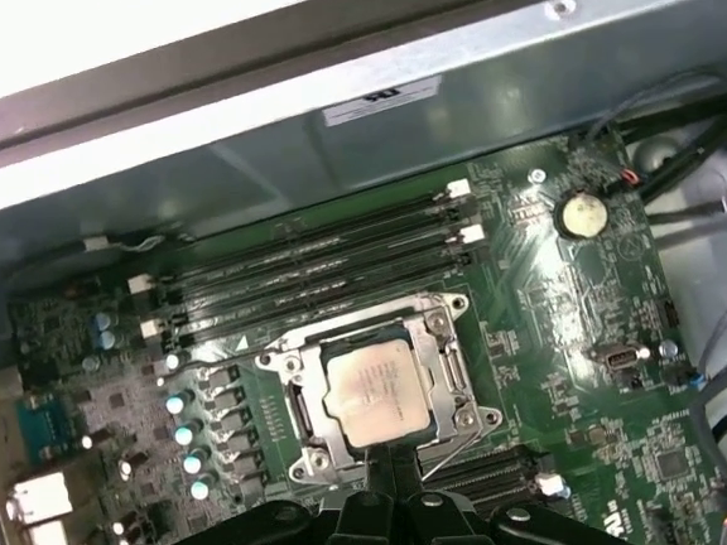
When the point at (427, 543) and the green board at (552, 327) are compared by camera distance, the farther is the green board at (552, 327).
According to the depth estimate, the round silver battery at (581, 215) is 22.8 centimeters from the camera.
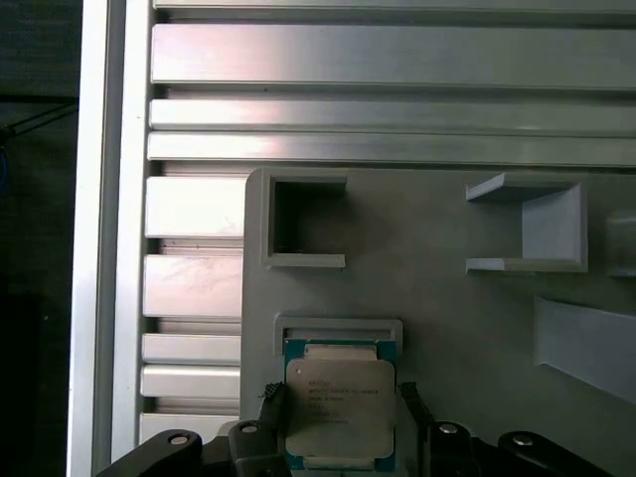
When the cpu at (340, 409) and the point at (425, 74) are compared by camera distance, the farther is the point at (425, 74).
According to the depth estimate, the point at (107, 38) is 20.3 centimeters from the camera.
